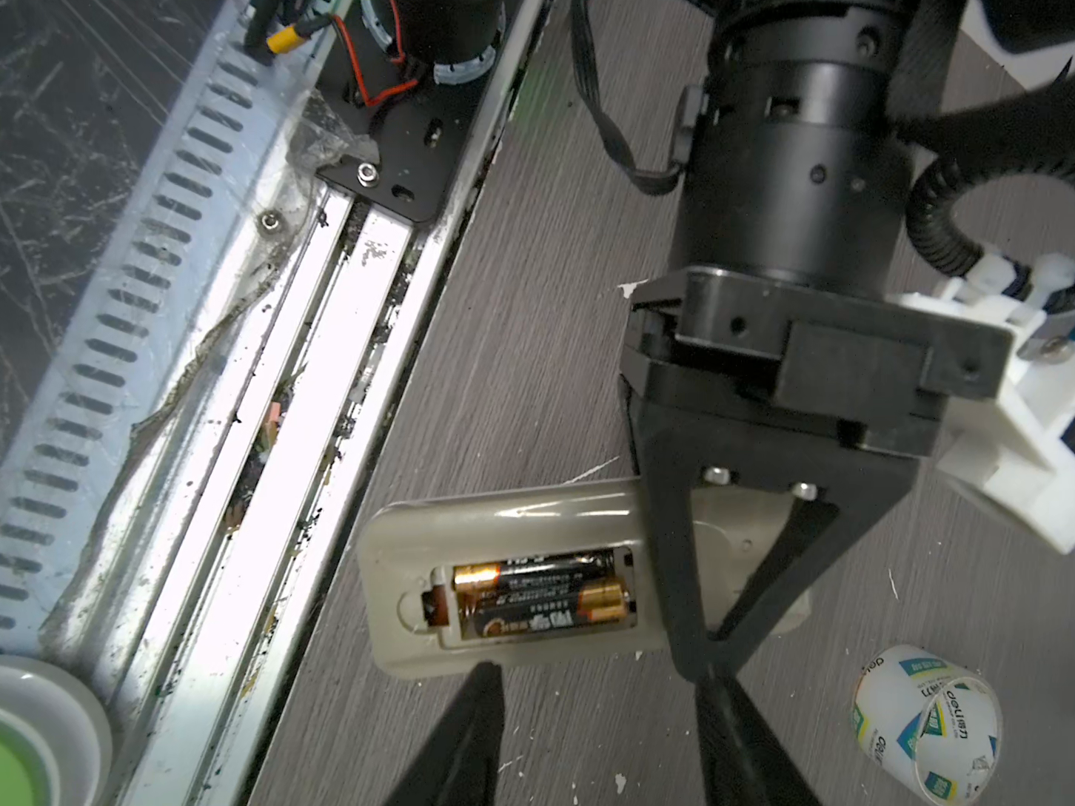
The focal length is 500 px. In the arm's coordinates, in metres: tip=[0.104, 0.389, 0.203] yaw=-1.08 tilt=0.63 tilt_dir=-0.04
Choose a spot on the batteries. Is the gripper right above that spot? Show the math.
Batteries: pixel (541, 592)
Where the gripper would land: (538, 607)
Gap right in the picture ~ 0.001 m
Gap up in the picture ~ 0.003 m
Picture right, in the arm's axes = (cos(yaw), sin(yaw)) = (cos(-1.08), sin(-1.08)) = (0.471, -0.882)
Picture up, in the arm's axes = (-sin(yaw), cos(yaw)) = (0.882, 0.471)
Move = gap right * picture right + gap up * picture up = 0.001 * (0.471, -0.882) + 0.003 * (0.882, 0.471) = (0.003, 0.001) m
Target = tip + move = (0.104, 0.389) + (0.003, 0.001) = (0.107, 0.390) m
Distance to move = sqrt(0.003**2 + 0.001**2) = 0.003 m
Lined up (within 0.02 m)? 0.003 < 0.02, so yes
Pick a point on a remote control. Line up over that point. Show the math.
Remote control: pixel (417, 568)
Where the gripper would land: (538, 607)
Gap right in the picture ~ -0.032 m
Gap up in the picture ~ 0.010 m
Picture right, in the arm's axes = (cos(yaw), sin(yaw)) = (cos(-1.08), sin(-1.08)) = (0.471, -0.882)
Picture up, in the arm's axes = (-sin(yaw), cos(yaw)) = (0.882, 0.471)
Move = gap right * picture right + gap up * picture up = -0.032 * (0.471, -0.882) + 0.010 * (0.882, 0.471) = (-0.006, 0.033) m
Target = tip + move = (0.104, 0.389) + (-0.006, 0.033) = (0.098, 0.422) m
Distance to move = sqrt((-0.006)**2 + 0.033**2) = 0.034 m
Lined up before the move (within 0.02 m)? 0.034 >= 0.02, so no
